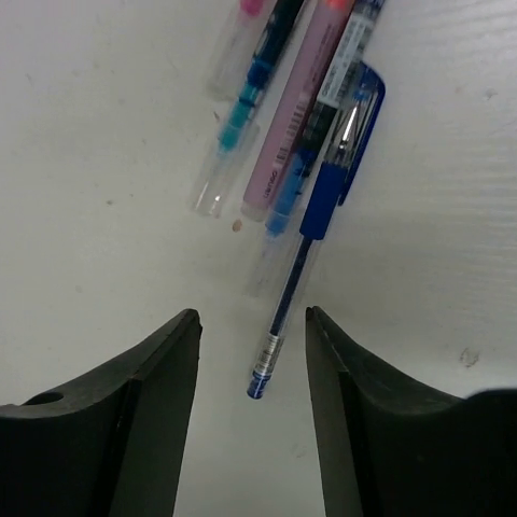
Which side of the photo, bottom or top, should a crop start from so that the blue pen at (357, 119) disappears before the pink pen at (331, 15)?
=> bottom
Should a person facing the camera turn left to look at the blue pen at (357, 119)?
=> yes
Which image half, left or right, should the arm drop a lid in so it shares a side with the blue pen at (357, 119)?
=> right
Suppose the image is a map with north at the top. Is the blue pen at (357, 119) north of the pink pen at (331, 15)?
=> no
